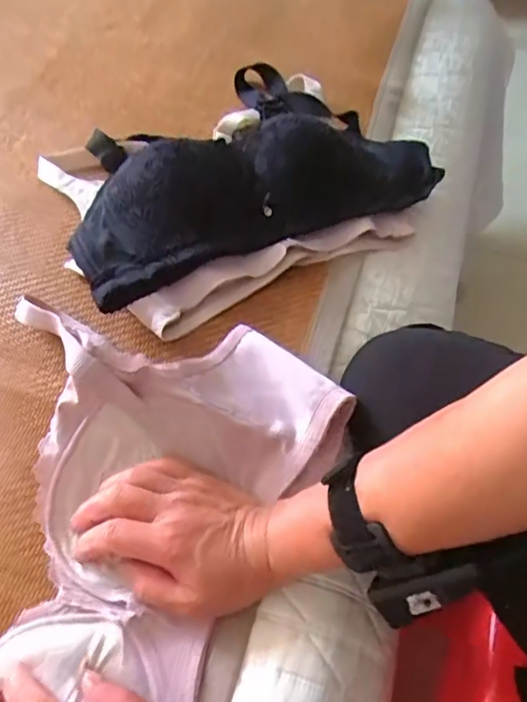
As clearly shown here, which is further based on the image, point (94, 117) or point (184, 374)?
point (94, 117)

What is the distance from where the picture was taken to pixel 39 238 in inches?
19.88

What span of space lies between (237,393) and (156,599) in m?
0.144

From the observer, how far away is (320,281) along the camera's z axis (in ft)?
1.626

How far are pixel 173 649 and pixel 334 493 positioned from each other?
5.45 inches

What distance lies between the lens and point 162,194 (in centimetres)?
45.4

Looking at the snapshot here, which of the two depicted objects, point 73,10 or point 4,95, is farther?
point 73,10

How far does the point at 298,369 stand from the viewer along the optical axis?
41.2 cm

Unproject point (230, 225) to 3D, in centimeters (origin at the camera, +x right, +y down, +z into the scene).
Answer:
(-2.8, -10.8, 48.2)

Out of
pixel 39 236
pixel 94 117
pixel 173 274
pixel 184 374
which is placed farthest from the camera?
pixel 94 117

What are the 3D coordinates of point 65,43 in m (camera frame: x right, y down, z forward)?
(-0.243, -0.377, 0.687)

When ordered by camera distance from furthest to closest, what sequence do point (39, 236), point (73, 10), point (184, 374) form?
point (73, 10)
point (39, 236)
point (184, 374)

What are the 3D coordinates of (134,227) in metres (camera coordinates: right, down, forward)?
(-0.105, -0.100, 0.455)

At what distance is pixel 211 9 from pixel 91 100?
254 mm

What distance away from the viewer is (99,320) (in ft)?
1.496

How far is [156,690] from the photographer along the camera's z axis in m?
0.332

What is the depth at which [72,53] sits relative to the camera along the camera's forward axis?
2.224ft

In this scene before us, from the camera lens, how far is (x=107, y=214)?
46.7cm

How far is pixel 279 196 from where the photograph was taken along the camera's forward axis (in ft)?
1.678

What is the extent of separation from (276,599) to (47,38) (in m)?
0.700

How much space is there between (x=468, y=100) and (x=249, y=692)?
2.319ft

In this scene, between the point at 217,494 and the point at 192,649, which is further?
the point at 217,494

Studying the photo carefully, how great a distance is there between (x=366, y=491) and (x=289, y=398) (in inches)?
4.48
